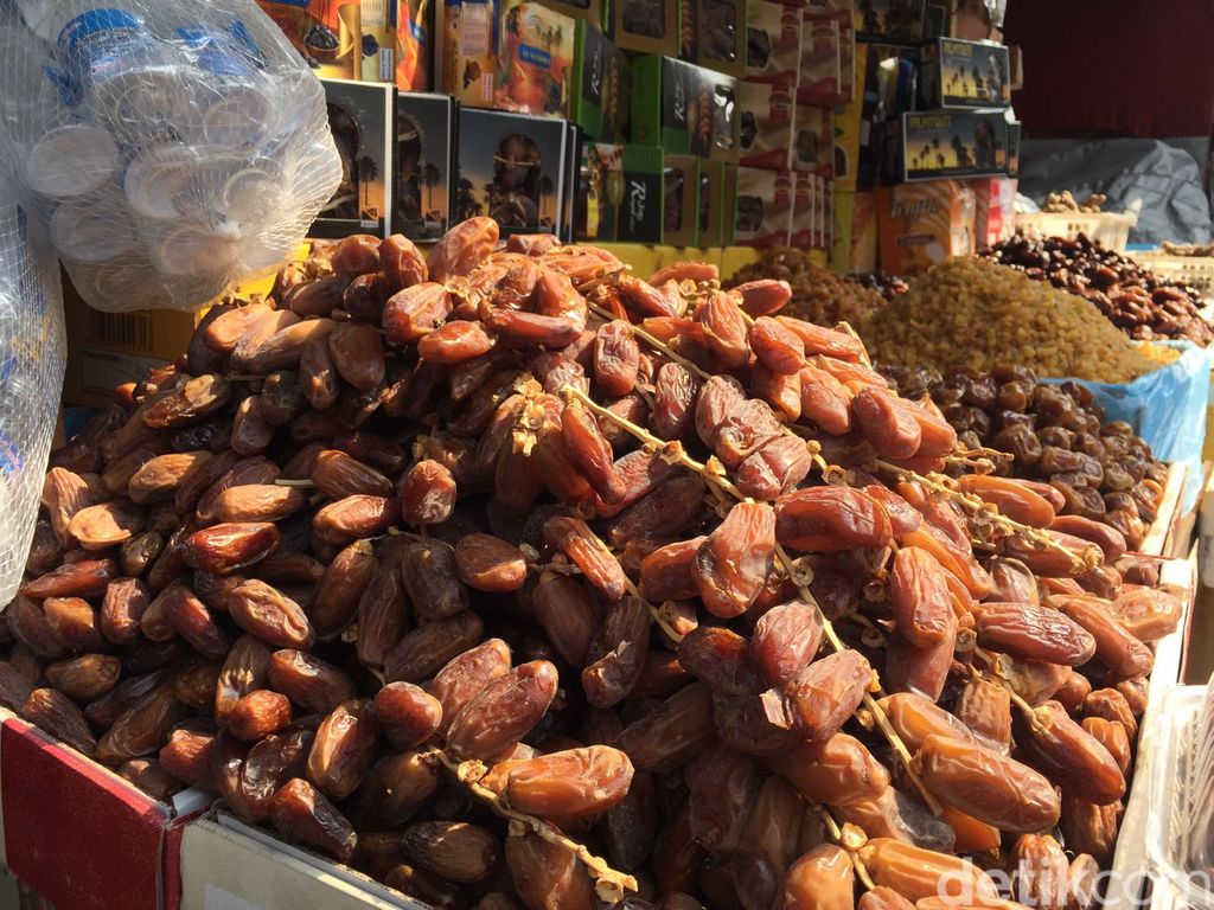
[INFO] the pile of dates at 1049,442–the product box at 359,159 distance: 0.64 m
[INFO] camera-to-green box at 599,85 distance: 1.72 m
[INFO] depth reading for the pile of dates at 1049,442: 1.22 m
